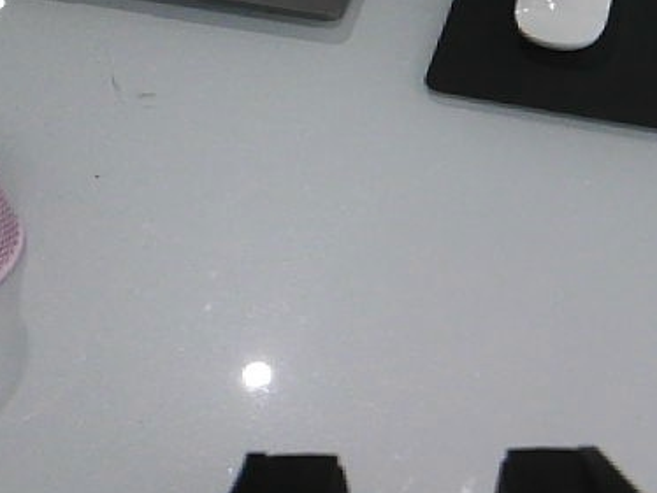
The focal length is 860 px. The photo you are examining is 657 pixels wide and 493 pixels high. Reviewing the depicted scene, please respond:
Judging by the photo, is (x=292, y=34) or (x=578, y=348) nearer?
(x=578, y=348)

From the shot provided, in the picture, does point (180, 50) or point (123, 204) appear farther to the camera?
point (180, 50)

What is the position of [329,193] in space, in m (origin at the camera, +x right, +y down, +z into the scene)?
(0.001, -0.028, 0.461)

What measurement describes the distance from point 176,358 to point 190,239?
0.07m

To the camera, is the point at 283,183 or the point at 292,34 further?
the point at 292,34

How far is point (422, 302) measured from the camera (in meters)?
0.41

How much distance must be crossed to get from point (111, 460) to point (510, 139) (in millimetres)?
270

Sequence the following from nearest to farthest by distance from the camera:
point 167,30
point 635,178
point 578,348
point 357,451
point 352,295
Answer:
1. point 357,451
2. point 578,348
3. point 352,295
4. point 635,178
5. point 167,30

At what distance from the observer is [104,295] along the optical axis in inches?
16.57

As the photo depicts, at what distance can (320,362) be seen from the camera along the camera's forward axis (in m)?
0.39

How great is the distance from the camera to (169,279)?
1.397 feet

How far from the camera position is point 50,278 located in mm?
429

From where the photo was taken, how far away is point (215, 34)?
1.819ft

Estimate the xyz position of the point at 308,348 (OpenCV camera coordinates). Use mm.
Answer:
(-9, 47, 396)

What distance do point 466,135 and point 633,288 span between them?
5.21 inches

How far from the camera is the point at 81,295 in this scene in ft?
1.38

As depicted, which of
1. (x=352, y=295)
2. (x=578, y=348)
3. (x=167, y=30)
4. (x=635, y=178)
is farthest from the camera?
(x=167, y=30)

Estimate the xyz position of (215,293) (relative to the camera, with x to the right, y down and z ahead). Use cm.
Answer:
(-5.4, 2.3, 41.9)

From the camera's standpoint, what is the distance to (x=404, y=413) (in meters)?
0.37

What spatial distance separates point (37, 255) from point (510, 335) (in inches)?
9.16

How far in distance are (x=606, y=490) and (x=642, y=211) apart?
0.38 meters

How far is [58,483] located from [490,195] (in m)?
0.25

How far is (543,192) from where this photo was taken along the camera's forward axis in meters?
0.46
